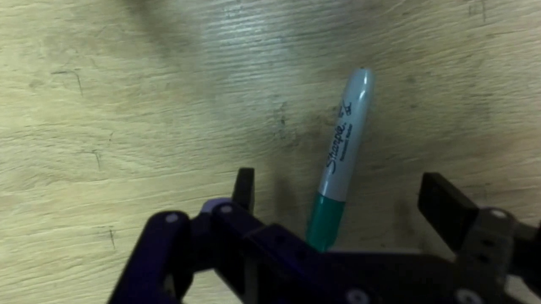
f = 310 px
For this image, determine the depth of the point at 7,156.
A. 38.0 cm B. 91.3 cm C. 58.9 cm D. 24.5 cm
D.
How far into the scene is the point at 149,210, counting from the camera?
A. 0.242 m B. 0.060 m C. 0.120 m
A.
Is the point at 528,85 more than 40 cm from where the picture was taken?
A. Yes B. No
B.
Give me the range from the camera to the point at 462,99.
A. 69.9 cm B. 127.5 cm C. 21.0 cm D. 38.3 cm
C.
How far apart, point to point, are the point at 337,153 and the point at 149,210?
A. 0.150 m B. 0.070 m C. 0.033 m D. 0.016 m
A.
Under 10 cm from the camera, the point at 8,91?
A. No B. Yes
A.
